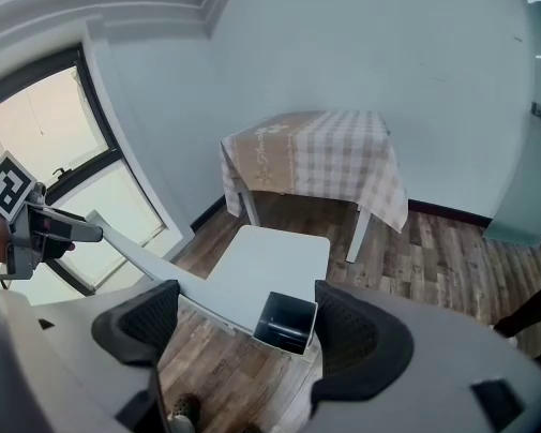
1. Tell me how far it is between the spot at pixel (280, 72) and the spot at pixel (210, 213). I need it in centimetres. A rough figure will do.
134 centimetres
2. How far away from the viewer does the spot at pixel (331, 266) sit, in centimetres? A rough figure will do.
98 centimetres
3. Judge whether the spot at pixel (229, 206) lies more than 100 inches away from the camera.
no
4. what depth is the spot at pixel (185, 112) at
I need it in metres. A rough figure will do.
0.97 metres
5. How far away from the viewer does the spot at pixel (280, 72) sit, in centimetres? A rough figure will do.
95 centimetres
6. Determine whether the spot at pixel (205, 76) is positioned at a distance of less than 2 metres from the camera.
yes
